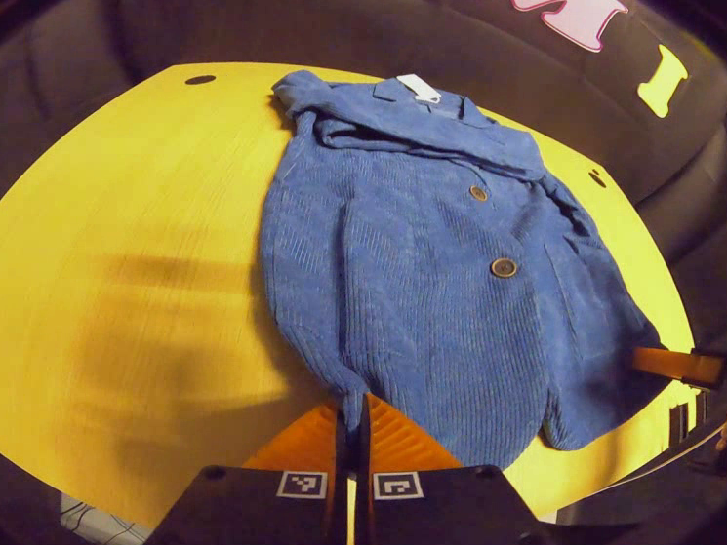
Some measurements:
is pixel [306, 495] behind the blue corduroy jacket at [429, 277] depth-wise Answer: No.
camera to the yellow wooden table at [117, 277] distance pls
I need it in cm. Just the number. Answer: 16.7
How far is pixel [318, 226] from me, looking through this camera, in cm? Just the number. Answer: 22.0
what depth is pixel [294, 502] at
I need it in cm. Just the number. Answer: 5.7
Which is nearer to us in this shot, pixel [553, 406] or pixel [216, 165]? Answer: pixel [553, 406]
how far away is pixel [528, 453] from the camera in this shot
I need it in cm. Just the number. Answer: 15.7
Find the depth of pixel [96, 333]. I need it in cm. Just the number. Answer: 14.0
